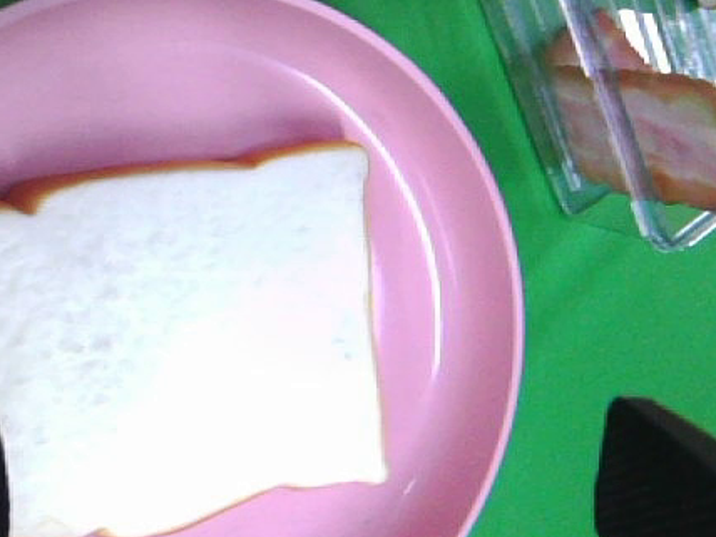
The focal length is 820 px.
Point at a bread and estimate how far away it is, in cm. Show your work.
Pixel: (158, 327)
Edges: (124, 170), (169, 528)
Span in the image = sqrt((169 - 124)^2 + (528 - 170)^2) = 361 px
Physical span ≈ 10.0 cm
Depth = focal length * physical span / span in the image = 820 * 10.0 / 361 = 22.7 cm
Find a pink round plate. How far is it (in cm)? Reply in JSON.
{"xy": [134, 67], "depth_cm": 22.6}
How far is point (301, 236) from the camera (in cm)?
23.3
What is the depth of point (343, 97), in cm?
25.0
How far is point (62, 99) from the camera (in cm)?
21.9
